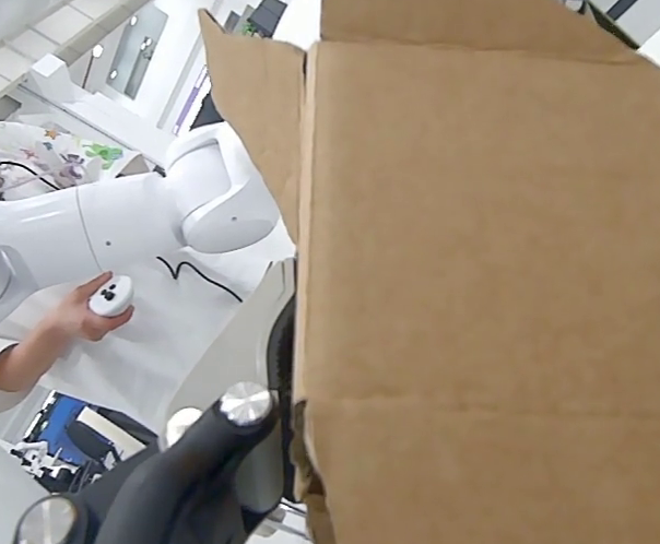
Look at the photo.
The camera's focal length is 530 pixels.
**Question:** Depth reading at the carton located at (539, 315)?
**Answer:** About 2.8 inches

**Question:** Depth reading at point (142, 347)?
**Answer:** About 32.8 inches

**Question:** Depth reading at point (302, 200)?
**Answer:** About 3.3 inches

**Question:** Depth reading at point (184, 454)?
**Answer:** About 3.0 inches

